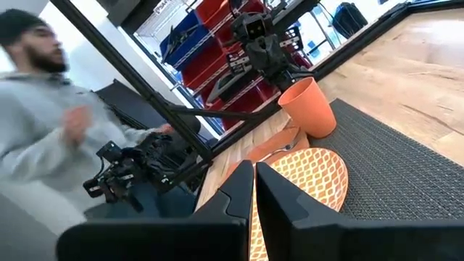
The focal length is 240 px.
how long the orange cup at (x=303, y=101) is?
11.7 centimetres
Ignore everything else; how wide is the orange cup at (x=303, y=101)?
7.1 centimetres
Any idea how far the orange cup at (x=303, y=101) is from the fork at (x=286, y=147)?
11.8 centimetres
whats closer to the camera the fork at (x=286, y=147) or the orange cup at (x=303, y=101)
the orange cup
